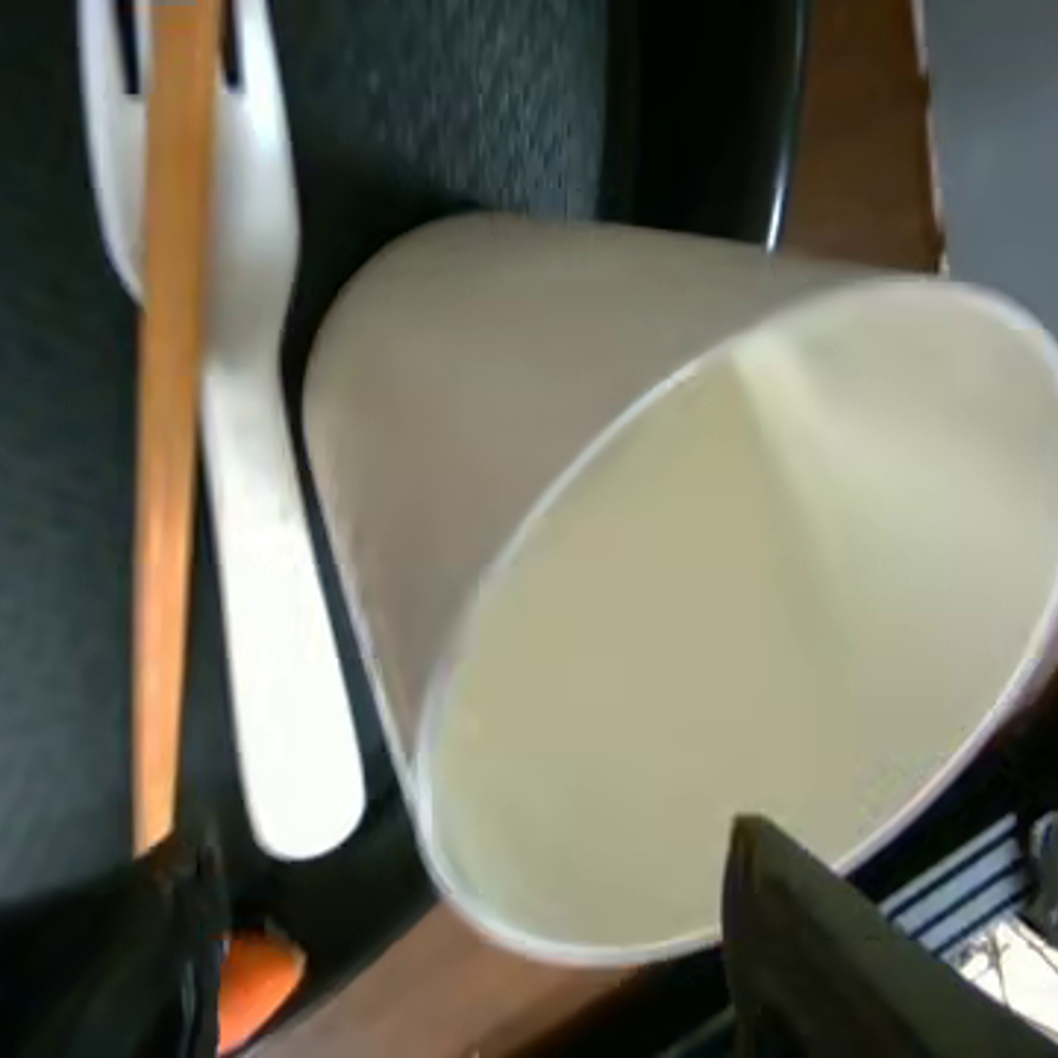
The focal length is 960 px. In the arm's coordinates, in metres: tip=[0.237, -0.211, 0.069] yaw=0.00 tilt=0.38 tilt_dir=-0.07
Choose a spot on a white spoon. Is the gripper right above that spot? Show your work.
White spoon: pixel (260, 442)
Where the gripper would land: (471, 869)
Gap right in the picture ≈ -0.006 m
Gap up in the picture ≈ 0.019 m
Picture right, in the arm's axes = (cos(yaw), sin(yaw)) = (cos(0.00), sin(0.00)) = (1.000, 0.000)
Picture up, in the arm's axes = (-sin(yaw), cos(yaw)) = (0.000, 1.000)
Move = gap right × picture right + gap up × picture up = -0.006 × (1.000, 0.000) + 0.019 × (0.000, 1.000) = (-0.006, 0.019) m
New position = tip + move = (0.237, -0.211) + (-0.006, 0.019) = (0.231, -0.192) m
Distance to move = √((-0.006)² + 0.019²) = 0.01992 m
Lined up (within 0.02 m)? 0.01992 < 0.02, so yes
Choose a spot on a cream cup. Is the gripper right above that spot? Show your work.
Cream cup: pixel (718, 589)
Where the gripper would land: (471, 869)
Gap right in the picture ≈ 0.048 m
Gap up in the picture ≈ 0.006 m
Picture right, in the arm's axes = (cos(yaw), sin(yaw)) = (cos(0.00), sin(0.00)) = (1.000, 0.000)
Picture up, in the arm's axes = (-sin(yaw), cos(yaw)) = (0.000, 1.000)
Move = gap right × picture right + gap up × picture up = 0.048 × (1.000, 0.000) + 0.006 × (0.000, 1.000) = (0.048, 0.006) m
New position = tip + move = (0.237, -0.211) + (0.048, 0.006) = (0.285, -0.205) m
Distance to move = √(0.048² + 0.006²) = 0.048 m
Lined up (within 0.02 m)? 0.048 ≥ 0.02, so no
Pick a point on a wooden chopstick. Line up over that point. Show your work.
Wooden chopstick: pixel (166, 442)
Where the gripper would land: (471, 869)
Gap right in the picture ≈ -0.020 m
Gap up in the picture ≈ 0.023 m
Picture right, in the arm's axes = (cos(yaw), sin(yaw)) = (cos(0.00), sin(0.00)) = (1.000, 0.000)
Picture up, in the arm's axes = (-sin(yaw), cos(yaw)) = (0.000, 1.000)
Move = gap right × picture right + gap up × picture up = -0.020 × (1.000, 0.000) + 0.023 × (0.000, 1.000) = (-0.020, 0.023) m
New position = tip + move = (0.237, -0.211) + (-0.020, 0.023) = (0.217, -0.188) m
Distance to move = √((-0.020)² + 0.023²) = 0.030 m
Already lined up (within 0.02 m)? 0.030 ≥ 0.02, so no
